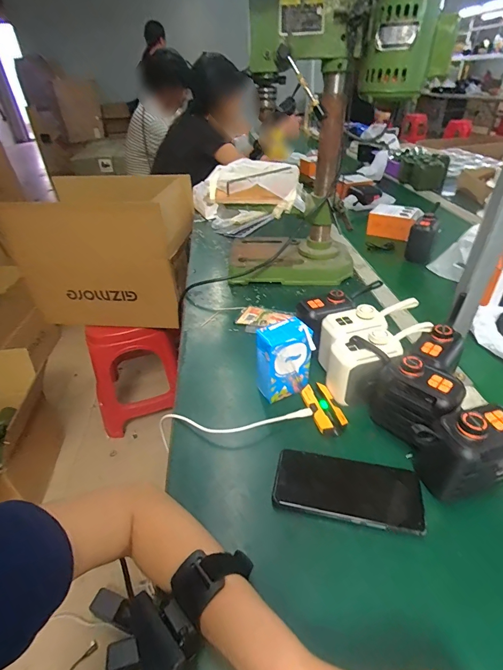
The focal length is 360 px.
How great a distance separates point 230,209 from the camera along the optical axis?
0.747 meters

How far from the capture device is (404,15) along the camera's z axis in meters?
0.558

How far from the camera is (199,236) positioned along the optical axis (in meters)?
1.099

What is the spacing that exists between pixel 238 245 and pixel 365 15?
0.501m

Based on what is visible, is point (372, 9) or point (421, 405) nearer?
point (421, 405)

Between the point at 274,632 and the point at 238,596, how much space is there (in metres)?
0.034

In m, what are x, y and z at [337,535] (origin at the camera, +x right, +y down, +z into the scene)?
(0.090, 0.211, 0.373)

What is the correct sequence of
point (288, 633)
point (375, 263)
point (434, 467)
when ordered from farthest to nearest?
1. point (375, 263)
2. point (434, 467)
3. point (288, 633)

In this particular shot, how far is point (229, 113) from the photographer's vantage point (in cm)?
163.0

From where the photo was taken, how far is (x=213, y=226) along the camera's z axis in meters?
1.138

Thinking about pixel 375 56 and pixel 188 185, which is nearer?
pixel 375 56

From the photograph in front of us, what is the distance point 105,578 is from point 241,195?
110.1 cm

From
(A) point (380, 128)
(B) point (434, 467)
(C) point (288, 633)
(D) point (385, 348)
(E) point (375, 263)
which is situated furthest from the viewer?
(A) point (380, 128)

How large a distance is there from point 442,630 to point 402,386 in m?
0.222

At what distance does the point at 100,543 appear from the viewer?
0.296 m

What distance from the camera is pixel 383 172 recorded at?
4.861 feet

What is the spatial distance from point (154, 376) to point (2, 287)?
40.82 inches

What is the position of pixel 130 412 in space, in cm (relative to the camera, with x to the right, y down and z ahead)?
(-47.7, 30.4, 140.2)

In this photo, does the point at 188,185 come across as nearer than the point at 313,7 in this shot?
No

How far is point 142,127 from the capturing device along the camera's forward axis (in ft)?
6.299

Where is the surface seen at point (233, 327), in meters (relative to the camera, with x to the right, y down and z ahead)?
(-0.034, -0.014, 0.680)

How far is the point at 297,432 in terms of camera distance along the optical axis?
46.6 centimetres

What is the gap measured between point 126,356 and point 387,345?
1.406 meters
